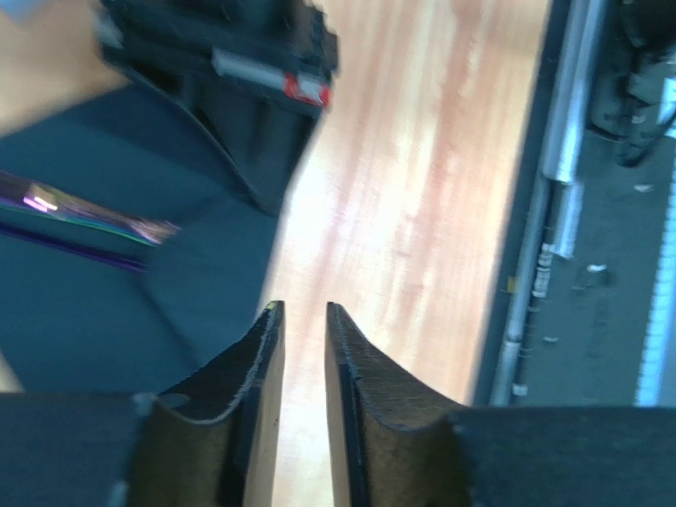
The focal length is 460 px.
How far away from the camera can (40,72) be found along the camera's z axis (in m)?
0.230

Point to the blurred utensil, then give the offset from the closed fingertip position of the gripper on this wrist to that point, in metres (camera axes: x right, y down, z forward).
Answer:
[8, 201], offset (-0.158, -0.047, 0.074)

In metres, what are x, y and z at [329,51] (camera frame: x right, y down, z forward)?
(-0.004, -0.092, 0.207)

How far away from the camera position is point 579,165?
36.4cm

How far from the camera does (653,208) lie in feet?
1.267

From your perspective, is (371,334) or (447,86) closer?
(371,334)

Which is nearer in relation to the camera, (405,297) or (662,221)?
(405,297)

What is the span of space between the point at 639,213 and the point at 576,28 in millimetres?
154

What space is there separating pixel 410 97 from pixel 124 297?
0.221 metres

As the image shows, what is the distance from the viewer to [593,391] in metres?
0.358

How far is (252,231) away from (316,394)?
10.8 cm

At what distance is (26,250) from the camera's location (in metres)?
0.225

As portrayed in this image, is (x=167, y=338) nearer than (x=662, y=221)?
Yes

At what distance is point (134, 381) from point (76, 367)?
0.031 m

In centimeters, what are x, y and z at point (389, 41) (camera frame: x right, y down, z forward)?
(3.3, -14.2, 30.8)

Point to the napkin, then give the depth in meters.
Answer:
(62, 307), 0.231 meters

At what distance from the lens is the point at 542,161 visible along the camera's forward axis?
1.164 feet

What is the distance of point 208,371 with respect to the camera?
89 mm

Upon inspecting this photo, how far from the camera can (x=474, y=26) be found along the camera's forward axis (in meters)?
0.334
